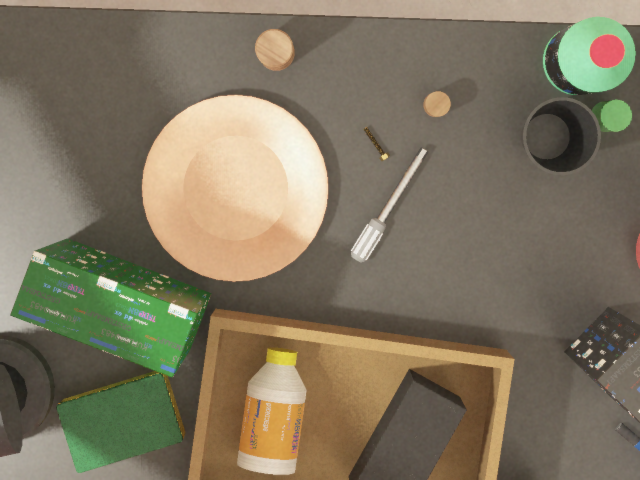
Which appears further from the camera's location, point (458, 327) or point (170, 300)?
point (458, 327)

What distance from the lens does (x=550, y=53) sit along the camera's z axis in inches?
65.41

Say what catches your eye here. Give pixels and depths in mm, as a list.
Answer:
- cylinder [612, 115]: 1658 mm
- plate [235, 188]: 1722 mm

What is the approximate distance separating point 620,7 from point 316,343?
923mm

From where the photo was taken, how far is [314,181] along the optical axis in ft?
5.612

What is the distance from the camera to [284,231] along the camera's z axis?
67.66 inches

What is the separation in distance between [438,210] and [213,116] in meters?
0.247

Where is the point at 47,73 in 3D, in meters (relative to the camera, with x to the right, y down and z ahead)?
(-0.276, -0.169, 1.719)

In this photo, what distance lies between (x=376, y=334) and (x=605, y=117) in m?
0.312

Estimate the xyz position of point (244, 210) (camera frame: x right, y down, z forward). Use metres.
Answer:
(-0.077, -0.030, 1.723)

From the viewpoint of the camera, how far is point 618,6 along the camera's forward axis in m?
2.420

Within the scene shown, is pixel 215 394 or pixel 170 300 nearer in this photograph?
pixel 170 300

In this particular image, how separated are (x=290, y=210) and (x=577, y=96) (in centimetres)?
31.3

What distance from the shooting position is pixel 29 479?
1744 millimetres

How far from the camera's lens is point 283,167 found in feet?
5.644

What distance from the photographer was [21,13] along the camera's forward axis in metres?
1.716

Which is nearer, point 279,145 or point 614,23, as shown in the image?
point 614,23

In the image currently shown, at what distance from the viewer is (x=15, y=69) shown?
171.9 cm
